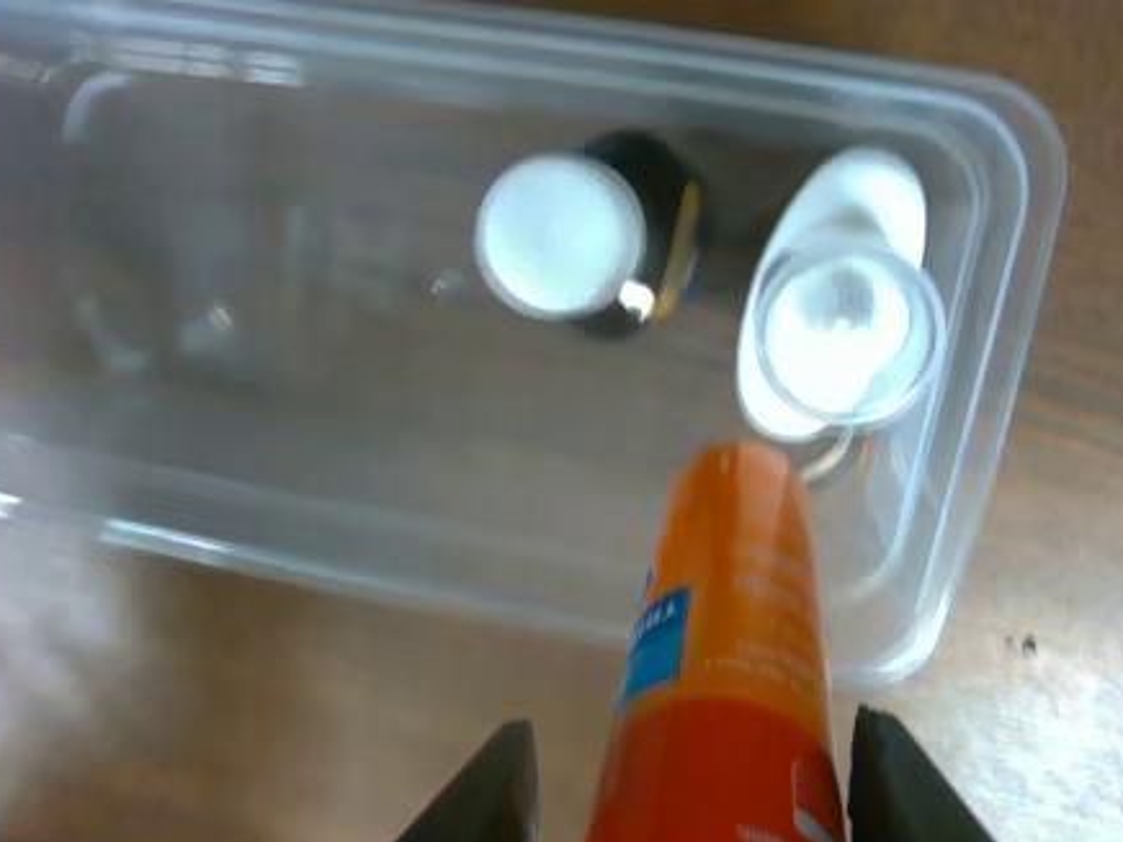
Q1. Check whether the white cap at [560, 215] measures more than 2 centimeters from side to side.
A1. Yes.

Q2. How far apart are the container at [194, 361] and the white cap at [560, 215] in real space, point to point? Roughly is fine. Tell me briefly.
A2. roughly 22 centimeters

